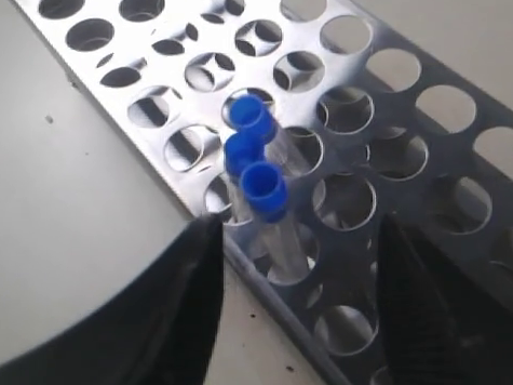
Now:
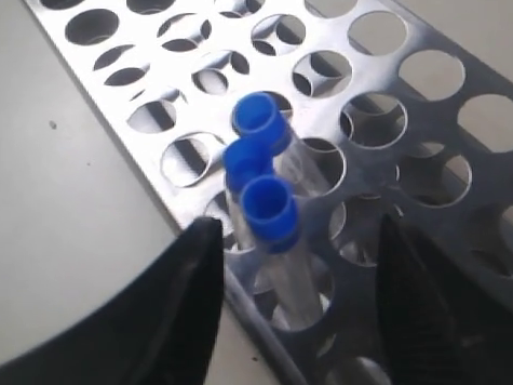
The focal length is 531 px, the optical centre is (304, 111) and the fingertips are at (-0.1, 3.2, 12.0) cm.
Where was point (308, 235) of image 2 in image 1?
[295, 207]
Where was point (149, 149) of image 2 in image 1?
[152, 141]
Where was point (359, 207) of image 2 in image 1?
[335, 181]
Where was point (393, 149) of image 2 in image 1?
[363, 134]
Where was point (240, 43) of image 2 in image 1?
[225, 47]
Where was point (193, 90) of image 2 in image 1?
[186, 88]
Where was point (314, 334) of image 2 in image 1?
[304, 289]
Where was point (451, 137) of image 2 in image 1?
[411, 122]
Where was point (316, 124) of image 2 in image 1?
[297, 115]
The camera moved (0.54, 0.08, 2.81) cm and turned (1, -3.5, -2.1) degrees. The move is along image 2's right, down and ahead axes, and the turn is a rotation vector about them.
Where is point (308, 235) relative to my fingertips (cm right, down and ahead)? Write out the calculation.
In image 1: (295, 207)
Lens distortion: small
Corrected for the turn = (295, 207) rotated by (-1, 3.5, 2.1) degrees = (324, 217)
Parallax in y = 217 − 235 = -18 px
Pixels from centre = 217 − 111 = 106 px
Depth = (focal length × move down − pixels from centre × move ahead) / parallax = (531 × 0.08 − 106 × 2.81) / (-18) = (42.48 − 297.86) / (-18) = -255.38 / (-18) = 14.2 cm
Right of the camera = (x − centre x) × depth / focal length = (308 − 304) × 14.2 / 531 = 0.1 cm
Down from the camera = (y − centre y) × depth / focal length = (235 − 111) × 14.2 / 531 = 3.3 cm
Offset = (right, down, depth) − fingertips = (0.1, 3.3, 14.2) − (-0.1, 3.2, 12.0) = (0.2, 0.1, 2.2) cm
Between the fingers? no
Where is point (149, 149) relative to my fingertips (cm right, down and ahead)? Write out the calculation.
In image 1: (152, 141)
Lens distortion: small
Corrected for the turn = (152, 141) rotated by (-1, 3.5, 2.1) degrees = (185, 145)
Parallax in x = 185 − 149 = 36 px
Pixels from centre = 185 − 304 = -119 px
Depth = (focal length × move right − pixels from centre × move ahead) / parallax = (531 × 0.54 − (-119) × 2.81) / 36 = (286.74 − (-334.39)) / 36 = 621.13 / 36 = 17.3 cm
Right of the camera = (x − centre x) × depth / focal length = (149 − 304) × 17.3 / 531 = -5.0 cm
Down from the camera = (y − centre y) × depth / focal length = (149 − 111) × 17.3 / 531 = 1.2 cm
Offset = (right, down, depth) − fingertips = (-5.0, 1.2, 17.3) − (-0.1, 3.2, 12.0) = (-4.9, -2.0, 5.3) cm
Between the fingers? no
